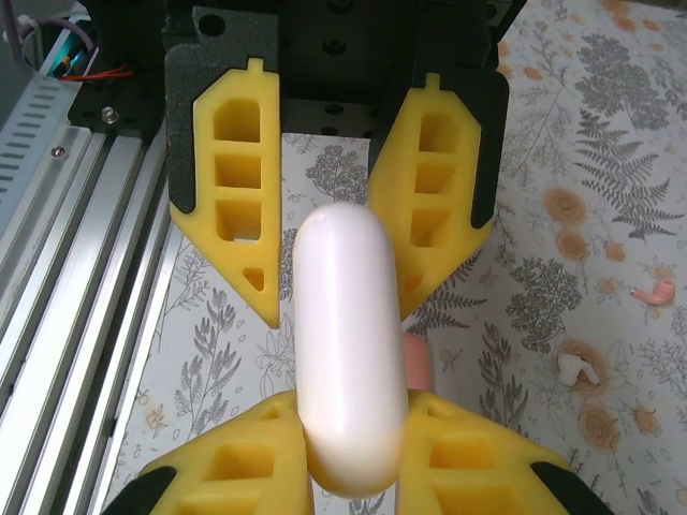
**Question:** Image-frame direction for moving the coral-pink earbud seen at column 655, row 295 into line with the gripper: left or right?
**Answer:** left

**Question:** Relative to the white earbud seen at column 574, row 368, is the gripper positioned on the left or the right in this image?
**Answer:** left

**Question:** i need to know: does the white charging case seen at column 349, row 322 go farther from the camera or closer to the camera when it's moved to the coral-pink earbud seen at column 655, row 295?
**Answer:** farther

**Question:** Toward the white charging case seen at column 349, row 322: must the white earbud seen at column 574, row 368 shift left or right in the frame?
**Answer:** left

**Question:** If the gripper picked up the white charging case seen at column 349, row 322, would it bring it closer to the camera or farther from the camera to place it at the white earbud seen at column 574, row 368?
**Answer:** farther

